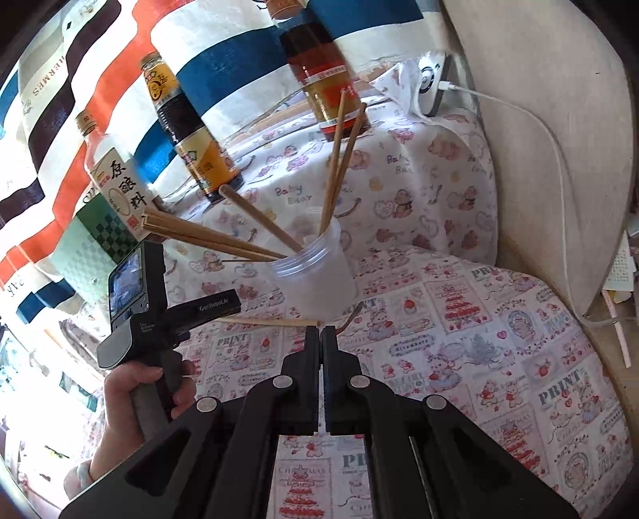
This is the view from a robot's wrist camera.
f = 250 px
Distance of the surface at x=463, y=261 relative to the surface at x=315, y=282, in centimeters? Roughly 18.8 centimeters
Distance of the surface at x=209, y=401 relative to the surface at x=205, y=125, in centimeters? Roughly 30.4 centimeters
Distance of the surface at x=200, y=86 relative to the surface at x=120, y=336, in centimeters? Roughly 25.0 centimeters
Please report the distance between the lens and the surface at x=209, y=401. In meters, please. Roughly 0.065 meters
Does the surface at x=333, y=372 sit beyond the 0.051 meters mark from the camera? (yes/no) Yes
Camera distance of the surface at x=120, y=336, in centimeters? Roughly 13.9 centimeters
